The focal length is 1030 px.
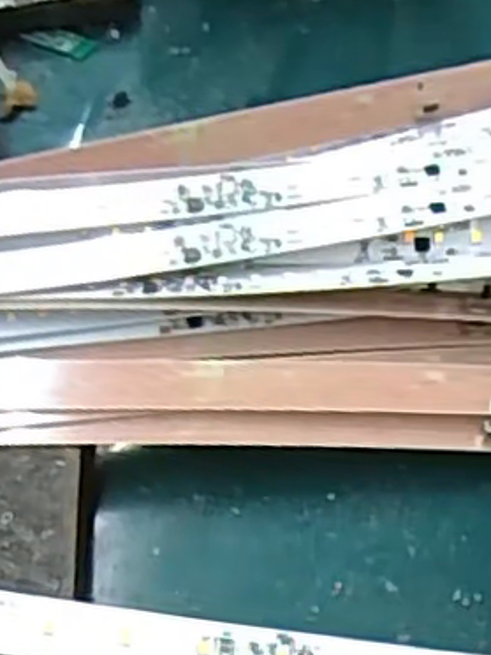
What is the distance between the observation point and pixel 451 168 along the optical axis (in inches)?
13.60

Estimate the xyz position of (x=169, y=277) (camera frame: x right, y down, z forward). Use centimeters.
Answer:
(-2.3, -1.5, 31.9)

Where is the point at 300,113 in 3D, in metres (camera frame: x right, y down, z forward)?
(0.018, -0.076, 0.394)

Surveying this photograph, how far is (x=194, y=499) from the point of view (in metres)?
0.304

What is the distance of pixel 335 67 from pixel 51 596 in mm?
270

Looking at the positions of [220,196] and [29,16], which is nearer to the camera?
[220,196]

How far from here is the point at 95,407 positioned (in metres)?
0.297

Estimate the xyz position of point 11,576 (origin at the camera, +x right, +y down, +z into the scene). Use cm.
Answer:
(-6.2, 6.5, 26.3)

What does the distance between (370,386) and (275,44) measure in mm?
197

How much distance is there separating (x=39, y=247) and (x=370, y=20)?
0.710 ft

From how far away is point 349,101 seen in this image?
39.7 centimetres

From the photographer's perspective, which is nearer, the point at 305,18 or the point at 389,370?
the point at 389,370

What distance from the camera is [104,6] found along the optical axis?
45.7 centimetres

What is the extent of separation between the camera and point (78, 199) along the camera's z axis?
13.03 inches

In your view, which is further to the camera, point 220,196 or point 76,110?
point 76,110

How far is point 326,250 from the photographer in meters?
0.327

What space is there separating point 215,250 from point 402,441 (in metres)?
0.080

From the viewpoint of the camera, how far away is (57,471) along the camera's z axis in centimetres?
28.7

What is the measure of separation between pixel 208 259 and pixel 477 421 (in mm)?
93

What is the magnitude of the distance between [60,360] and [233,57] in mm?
190

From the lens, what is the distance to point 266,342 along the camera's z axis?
32.3cm
